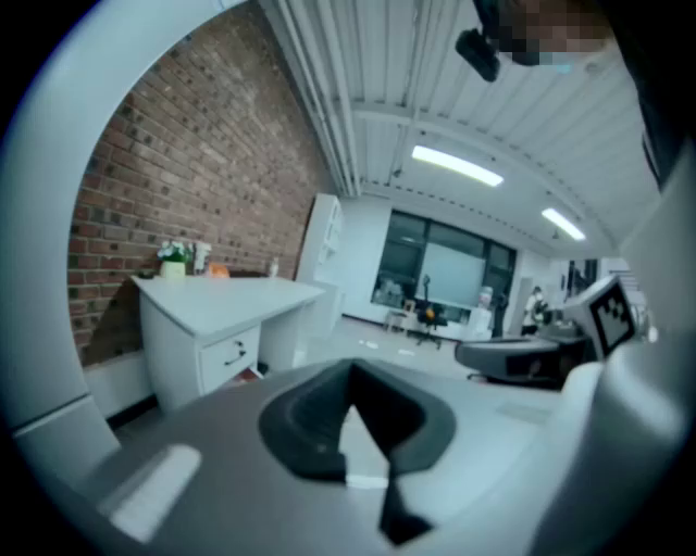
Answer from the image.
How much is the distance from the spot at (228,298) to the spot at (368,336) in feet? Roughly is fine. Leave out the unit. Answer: 7
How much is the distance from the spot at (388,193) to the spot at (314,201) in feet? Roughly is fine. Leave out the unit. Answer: 6
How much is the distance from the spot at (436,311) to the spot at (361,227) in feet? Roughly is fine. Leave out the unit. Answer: 7
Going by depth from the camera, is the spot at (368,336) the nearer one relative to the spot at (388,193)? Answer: yes
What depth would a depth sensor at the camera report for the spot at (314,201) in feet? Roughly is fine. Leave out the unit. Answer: 7
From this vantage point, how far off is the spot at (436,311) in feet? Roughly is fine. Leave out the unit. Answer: 9
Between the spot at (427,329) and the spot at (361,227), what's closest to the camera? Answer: spot at (427,329)
